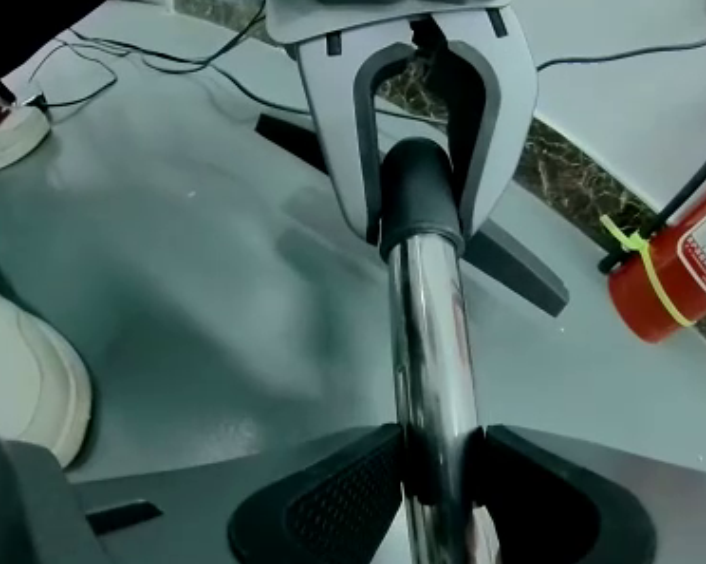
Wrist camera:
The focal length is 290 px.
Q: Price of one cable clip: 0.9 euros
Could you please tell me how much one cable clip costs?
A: 0.9 euros
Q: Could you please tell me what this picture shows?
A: It shows a shiny pole with a black section between the gripper's jaws, above a grey-green floor with cables and a red cylinder nearby.
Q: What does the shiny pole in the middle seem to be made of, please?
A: Polished metal, possibly chrome-plated
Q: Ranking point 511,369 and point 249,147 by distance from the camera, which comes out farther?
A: Point 249,147
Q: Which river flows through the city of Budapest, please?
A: The Danube flows through Budapest.
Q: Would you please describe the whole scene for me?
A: A shiny pole with a black upper section runs down the middle of the view, with dark gripper jaws on either side of it near the bottom. The floor is a smooth grey-green, with dark cables lying near a pale wall that has a dark marbled skirting. A red cylinder with a yellow-green tie stands on the right, and part of a pale shoe-like object is on the left.
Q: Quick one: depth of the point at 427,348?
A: About 105 millimeters
